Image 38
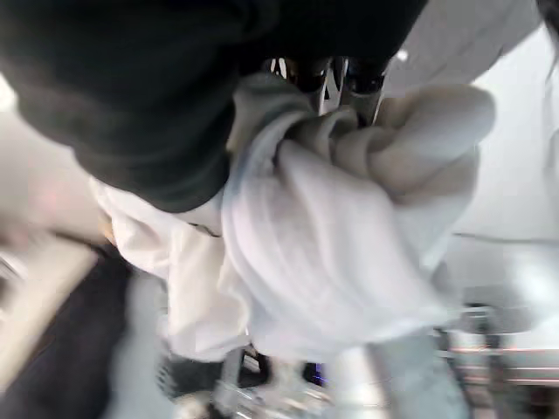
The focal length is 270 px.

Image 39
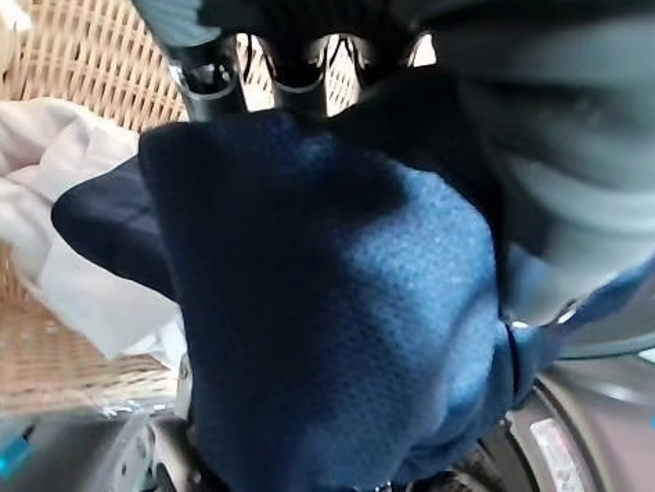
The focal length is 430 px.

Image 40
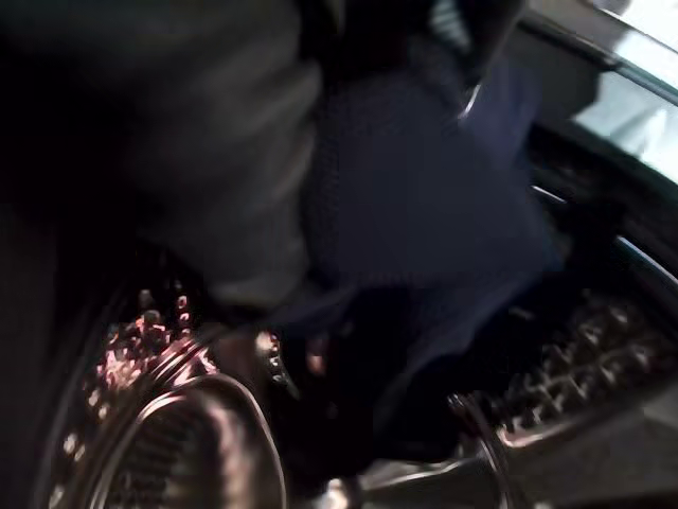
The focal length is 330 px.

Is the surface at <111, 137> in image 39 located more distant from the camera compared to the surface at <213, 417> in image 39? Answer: yes
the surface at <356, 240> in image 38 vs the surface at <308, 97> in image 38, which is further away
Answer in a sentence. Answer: The surface at <308, 97> in image 38, it's more distant.
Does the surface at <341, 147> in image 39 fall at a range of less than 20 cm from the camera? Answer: yes
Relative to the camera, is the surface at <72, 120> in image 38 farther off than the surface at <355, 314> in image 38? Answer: no
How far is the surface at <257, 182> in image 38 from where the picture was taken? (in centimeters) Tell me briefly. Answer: About 9.6 cm.
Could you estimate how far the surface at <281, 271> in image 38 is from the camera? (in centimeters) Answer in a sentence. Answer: It's roughly 9.4 cm from the lens.
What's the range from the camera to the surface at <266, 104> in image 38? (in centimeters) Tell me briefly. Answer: Close to 10.1 cm.
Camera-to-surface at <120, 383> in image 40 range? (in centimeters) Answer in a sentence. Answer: It's roughly 11.0 cm from the lens.
